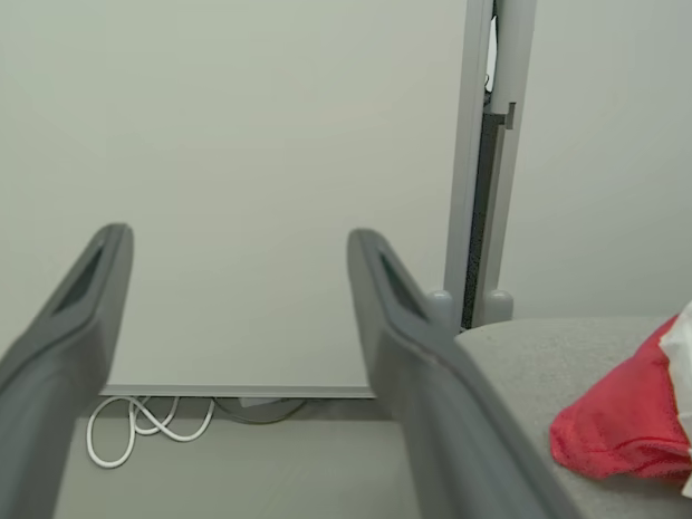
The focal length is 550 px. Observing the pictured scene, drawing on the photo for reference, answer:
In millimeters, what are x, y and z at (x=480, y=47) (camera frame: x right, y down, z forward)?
(161, -258, 683)

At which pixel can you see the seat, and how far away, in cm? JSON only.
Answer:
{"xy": [538, 354], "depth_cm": 48.4}

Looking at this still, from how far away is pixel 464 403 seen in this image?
0.256 ft

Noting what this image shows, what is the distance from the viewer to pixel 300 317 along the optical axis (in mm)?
814

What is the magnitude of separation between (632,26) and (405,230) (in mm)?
359

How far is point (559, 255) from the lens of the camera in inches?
31.90

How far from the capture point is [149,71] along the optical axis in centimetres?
64.5

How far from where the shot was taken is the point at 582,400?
385mm

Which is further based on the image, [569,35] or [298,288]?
[298,288]

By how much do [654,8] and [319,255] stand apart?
499 millimetres

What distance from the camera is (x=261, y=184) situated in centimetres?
72.4

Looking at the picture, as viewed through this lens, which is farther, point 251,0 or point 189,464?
point 189,464

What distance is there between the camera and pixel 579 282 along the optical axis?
831mm

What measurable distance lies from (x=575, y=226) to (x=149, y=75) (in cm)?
59.8

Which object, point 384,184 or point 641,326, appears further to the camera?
point 384,184

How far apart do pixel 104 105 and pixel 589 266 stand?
0.69m

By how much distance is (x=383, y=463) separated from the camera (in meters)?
0.85

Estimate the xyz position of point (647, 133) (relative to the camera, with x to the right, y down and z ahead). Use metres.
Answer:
(0.373, -0.160, 0.743)
